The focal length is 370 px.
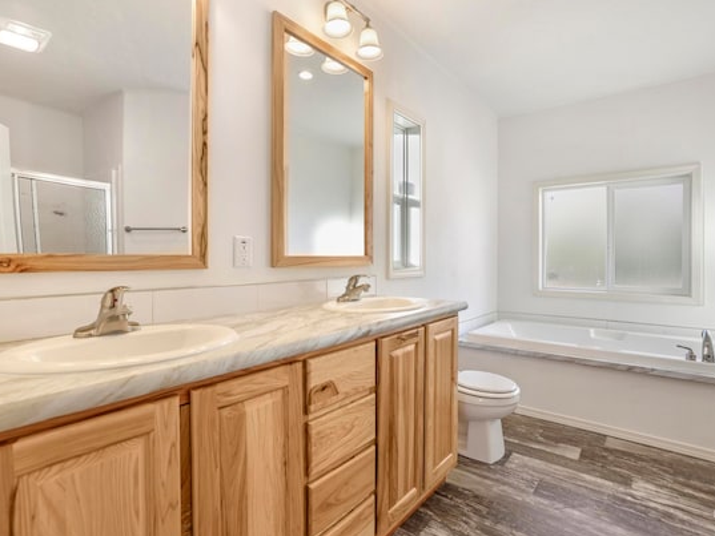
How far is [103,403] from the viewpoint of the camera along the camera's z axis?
689 millimetres

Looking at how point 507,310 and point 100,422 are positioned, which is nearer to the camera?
point 100,422

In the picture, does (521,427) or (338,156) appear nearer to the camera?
(338,156)

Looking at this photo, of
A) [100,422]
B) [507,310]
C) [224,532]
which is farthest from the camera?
[507,310]

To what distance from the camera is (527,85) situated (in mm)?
2994

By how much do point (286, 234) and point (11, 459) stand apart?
117cm

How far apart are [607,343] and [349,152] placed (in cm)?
263

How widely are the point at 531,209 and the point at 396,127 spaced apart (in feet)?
6.23

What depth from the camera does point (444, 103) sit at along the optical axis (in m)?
2.79

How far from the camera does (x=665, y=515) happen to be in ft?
5.09

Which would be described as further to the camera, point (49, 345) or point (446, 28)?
point (446, 28)

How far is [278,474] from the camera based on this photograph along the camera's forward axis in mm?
1011

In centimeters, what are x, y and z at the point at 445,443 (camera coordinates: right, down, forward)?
(42, 83, 173)

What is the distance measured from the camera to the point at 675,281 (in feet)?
9.55

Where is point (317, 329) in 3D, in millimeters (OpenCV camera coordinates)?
(-119, 190, 1168)

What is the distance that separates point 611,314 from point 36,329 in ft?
12.1

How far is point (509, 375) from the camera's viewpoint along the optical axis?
268 centimetres

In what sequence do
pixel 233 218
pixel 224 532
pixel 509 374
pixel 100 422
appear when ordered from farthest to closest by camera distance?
pixel 509 374, pixel 233 218, pixel 224 532, pixel 100 422

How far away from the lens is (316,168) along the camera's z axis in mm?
1836

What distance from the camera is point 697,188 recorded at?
274 cm

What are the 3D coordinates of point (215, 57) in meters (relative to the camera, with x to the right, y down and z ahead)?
(-0.51, -0.77, 1.42)

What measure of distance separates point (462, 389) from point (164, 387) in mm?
1634

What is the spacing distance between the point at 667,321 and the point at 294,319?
3125 mm
